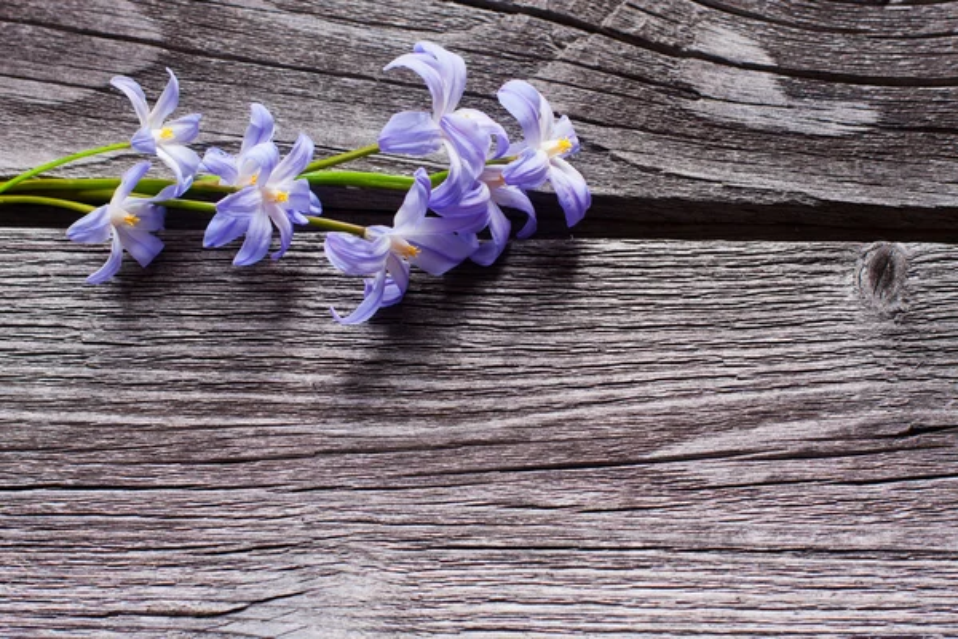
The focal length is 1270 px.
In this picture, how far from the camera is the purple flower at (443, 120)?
Roughly 32.6 cm from the viewpoint.
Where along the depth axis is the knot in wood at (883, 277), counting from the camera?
Roughly 37.4 cm.
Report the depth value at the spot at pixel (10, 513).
Depth: 34.8 cm.
